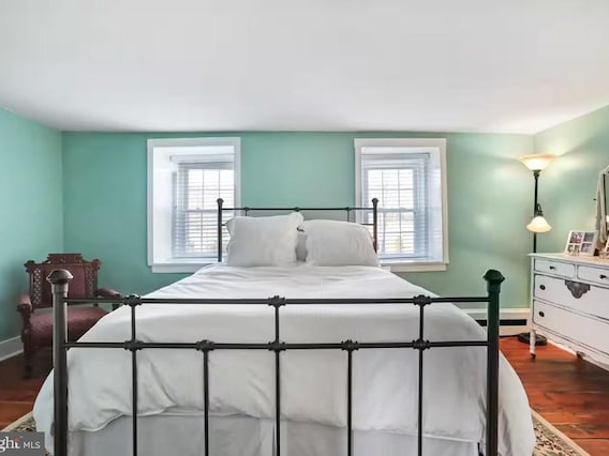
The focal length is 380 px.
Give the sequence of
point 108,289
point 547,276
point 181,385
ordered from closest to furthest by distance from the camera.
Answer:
point 181,385 → point 547,276 → point 108,289

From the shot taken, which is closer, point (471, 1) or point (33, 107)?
point (471, 1)

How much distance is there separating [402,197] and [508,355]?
1795mm

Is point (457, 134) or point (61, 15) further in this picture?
point (457, 134)

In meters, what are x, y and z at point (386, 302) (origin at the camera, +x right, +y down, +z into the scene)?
(0.31, 0.28, 1.41)

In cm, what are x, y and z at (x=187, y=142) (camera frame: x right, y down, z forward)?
(-119, -87, 387)

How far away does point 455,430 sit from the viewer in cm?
136

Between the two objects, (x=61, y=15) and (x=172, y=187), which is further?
(x=172, y=187)

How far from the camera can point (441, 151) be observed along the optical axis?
3847 millimetres

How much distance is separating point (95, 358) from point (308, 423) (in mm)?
857

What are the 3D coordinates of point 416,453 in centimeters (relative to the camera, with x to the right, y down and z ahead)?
(43, 86, 142)

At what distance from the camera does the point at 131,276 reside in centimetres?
389

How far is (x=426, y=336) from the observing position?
1.47 meters

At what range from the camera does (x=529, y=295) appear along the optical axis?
390 cm

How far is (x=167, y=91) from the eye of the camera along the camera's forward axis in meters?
2.70

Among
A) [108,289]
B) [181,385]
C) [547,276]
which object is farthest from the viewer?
[108,289]

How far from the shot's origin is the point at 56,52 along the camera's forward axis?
2129mm

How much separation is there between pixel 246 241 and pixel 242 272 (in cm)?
43

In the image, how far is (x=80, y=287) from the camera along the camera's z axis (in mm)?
3318

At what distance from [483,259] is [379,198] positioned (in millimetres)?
1256

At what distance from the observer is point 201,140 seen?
3.86 m

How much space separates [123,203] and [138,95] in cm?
147

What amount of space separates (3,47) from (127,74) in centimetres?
60
